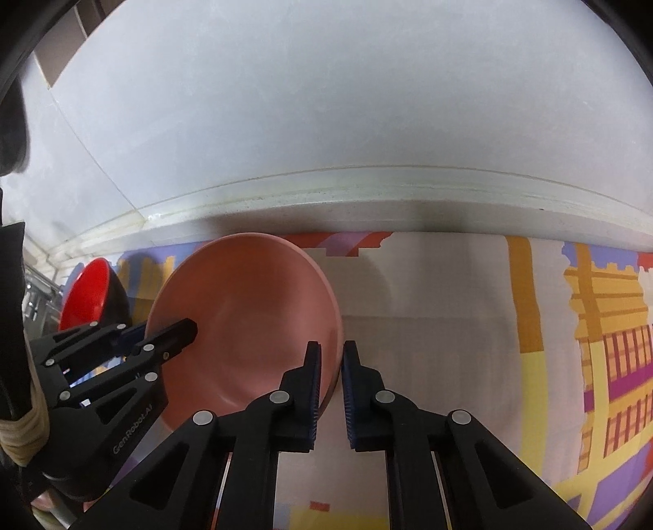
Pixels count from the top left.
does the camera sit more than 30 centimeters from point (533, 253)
No.
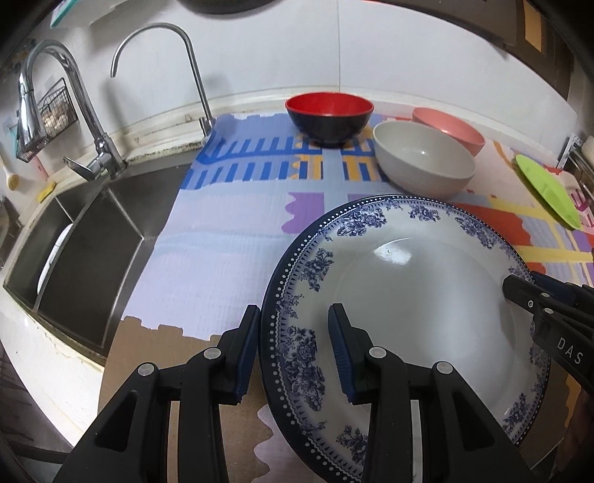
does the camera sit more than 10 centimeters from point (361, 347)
No.
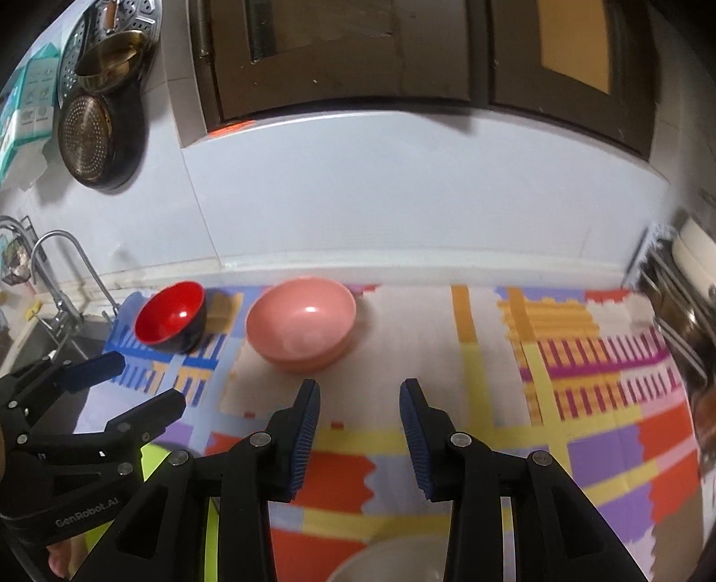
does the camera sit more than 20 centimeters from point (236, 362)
Yes.
